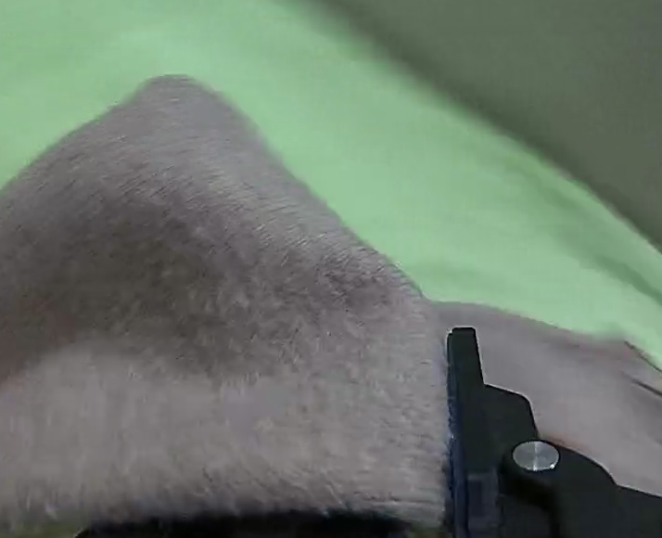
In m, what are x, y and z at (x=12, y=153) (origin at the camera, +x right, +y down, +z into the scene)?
(-0.185, -0.057, 0.286)

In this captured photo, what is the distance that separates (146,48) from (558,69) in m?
0.30

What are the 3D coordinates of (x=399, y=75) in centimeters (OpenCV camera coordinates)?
(5.1, -15.2, 43.0)

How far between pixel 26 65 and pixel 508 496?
37.2cm

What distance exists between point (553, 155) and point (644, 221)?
0.298ft

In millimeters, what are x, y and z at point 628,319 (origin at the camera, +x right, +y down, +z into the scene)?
(214, 42, 378)

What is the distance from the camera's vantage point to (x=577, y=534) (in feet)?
0.21

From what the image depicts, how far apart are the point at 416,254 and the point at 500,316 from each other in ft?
0.22

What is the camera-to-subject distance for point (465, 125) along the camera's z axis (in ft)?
1.38

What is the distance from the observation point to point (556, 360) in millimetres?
344

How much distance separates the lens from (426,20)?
0.43 metres

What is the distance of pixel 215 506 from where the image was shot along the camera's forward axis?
7.5cm

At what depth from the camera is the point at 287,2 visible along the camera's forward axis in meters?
0.43

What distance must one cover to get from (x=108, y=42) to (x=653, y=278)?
44.1 cm

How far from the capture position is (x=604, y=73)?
36.3 centimetres

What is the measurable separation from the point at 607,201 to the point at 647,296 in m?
0.08

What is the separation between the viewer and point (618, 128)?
37.5cm

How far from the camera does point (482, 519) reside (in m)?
0.07
